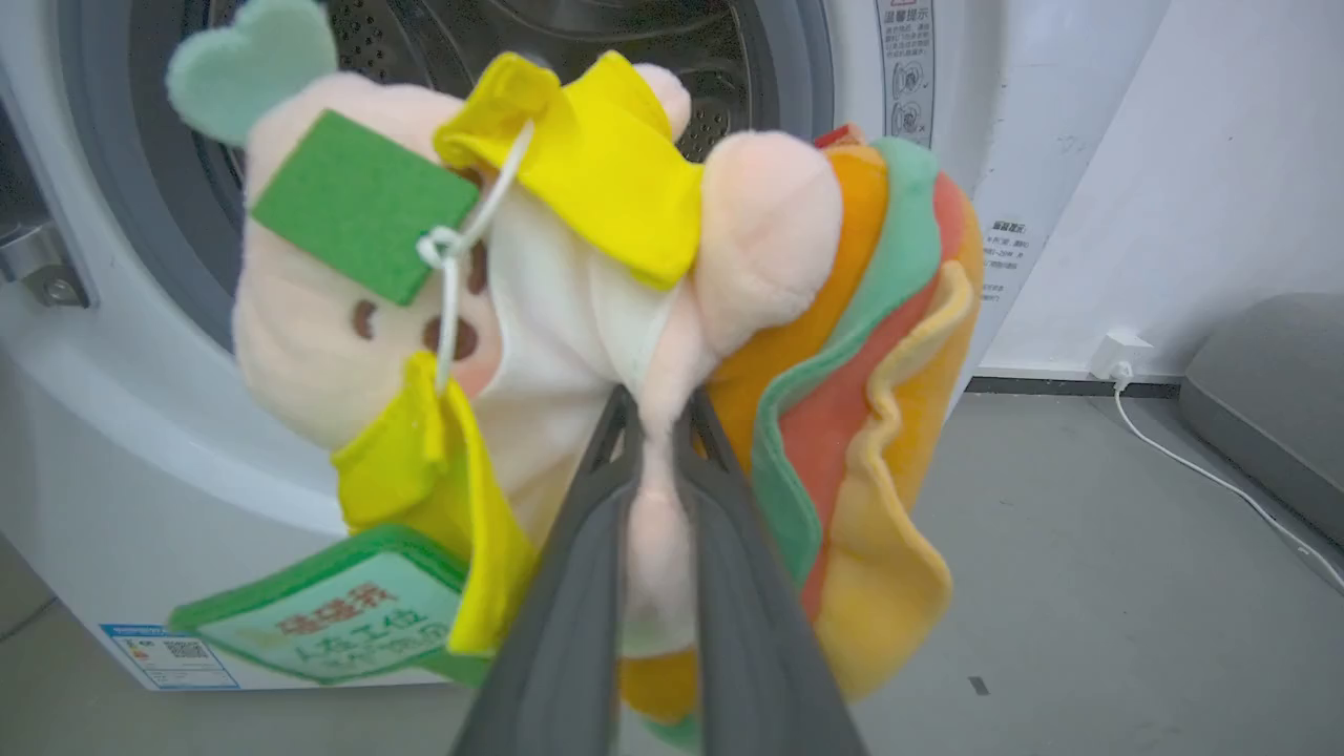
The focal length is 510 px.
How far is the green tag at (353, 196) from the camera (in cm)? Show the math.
Actual span ≈ 2.6 cm
Edges: (287, 156), (420, 236)
Span in pixels = sqrt((420 - 287)^2 + (236 - 156)^2) = 155 px
Distance = focal length * actual span / span in pixels = 510 * 2.6 / 155 = 8.6 cm
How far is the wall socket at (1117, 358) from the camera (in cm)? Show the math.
Actual span ≈ 11.2 cm
Edges: (1103, 379), (1135, 334)
Span in pixels = sqrt((1135 - 1103)^2 + (379 - 334)^2) = 55 px
Distance = focal length * actual span / span in pixels = 510 * 11.2 / 55 = 103.9 cm
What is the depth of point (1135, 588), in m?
0.71
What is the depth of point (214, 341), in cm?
26.8
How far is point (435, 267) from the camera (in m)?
0.08
